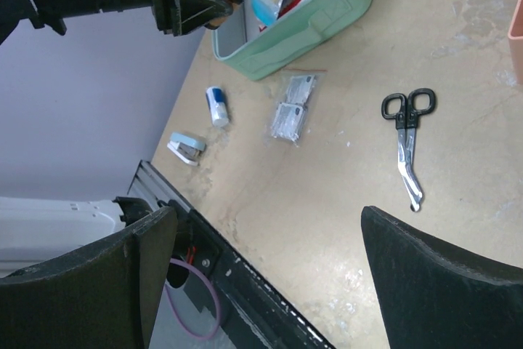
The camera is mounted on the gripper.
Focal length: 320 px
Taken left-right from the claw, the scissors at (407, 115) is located 16.4 centimeters right.
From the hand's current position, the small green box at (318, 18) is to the right.
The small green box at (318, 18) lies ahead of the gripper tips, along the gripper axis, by 35.8 centimeters.
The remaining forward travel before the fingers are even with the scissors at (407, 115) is 21.1 centimeters.
